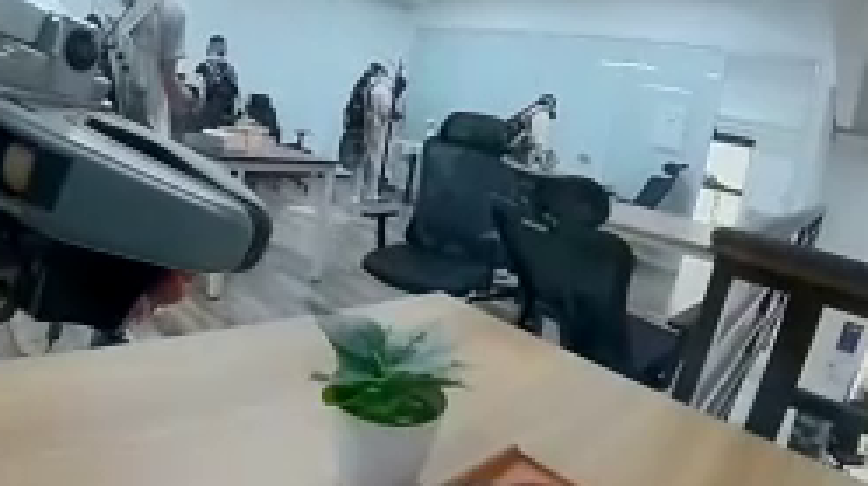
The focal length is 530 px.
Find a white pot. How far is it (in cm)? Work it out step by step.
Pixel: (376, 459)
Endpoints: (336, 453), (423, 462)
Apparent size = √((423 − 336)² + (462 − 453)²) = 87 px
True size ≈ 7.8 cm
Depth = focal length × true size / apparent size = 530 × 7.8 / 87 = 47.5 cm
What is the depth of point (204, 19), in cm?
480.9
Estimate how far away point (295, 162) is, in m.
2.945
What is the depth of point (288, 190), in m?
5.851
